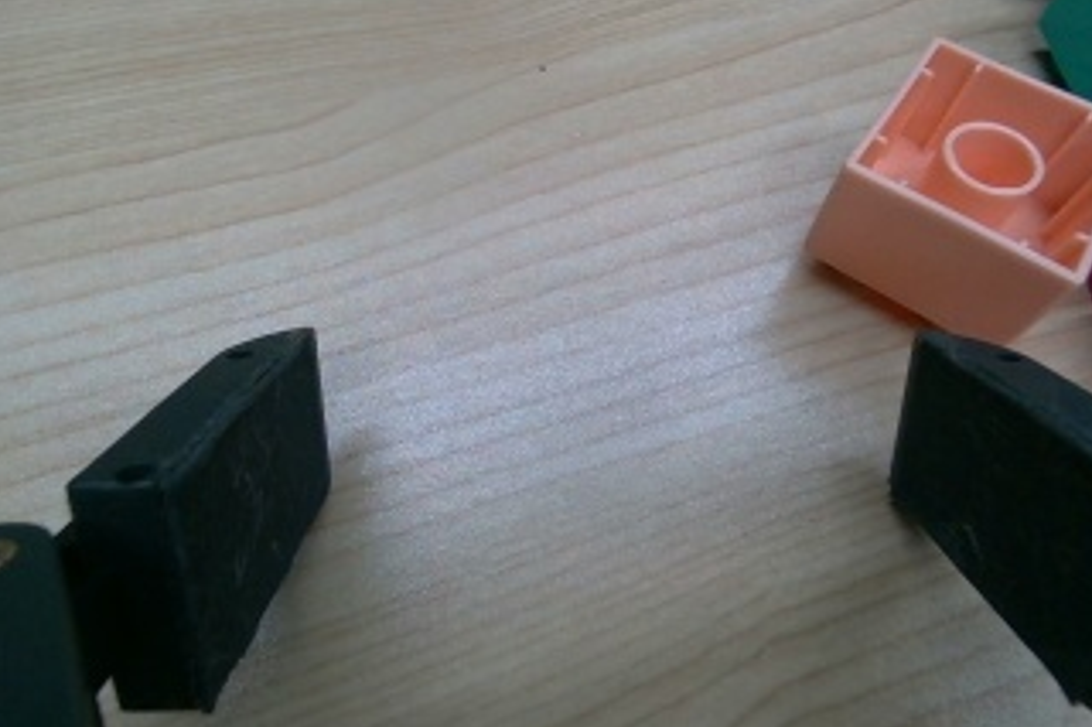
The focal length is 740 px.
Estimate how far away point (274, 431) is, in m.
0.077
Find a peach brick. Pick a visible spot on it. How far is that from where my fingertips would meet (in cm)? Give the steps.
Where the fingertips would meet: at (603, 381), depth ~ 11.4 cm
Peach brick: at (977, 192), depth ~ 9.8 cm
Forward = object depth - fingertip depth = 9.8 - 11.4 = -1.6 cm
Right of the fingertips ~ 4.9 cm
Down from the fingertips ~ -2.6 cm
Total distance = sqrt(forward**2 + right**2 + down**2) = sqrt((-1.6)**2 + 4.9**2 + (-2.6)**2) = 5.8 cm
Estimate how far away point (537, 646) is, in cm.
9.3
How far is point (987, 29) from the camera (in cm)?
14.6
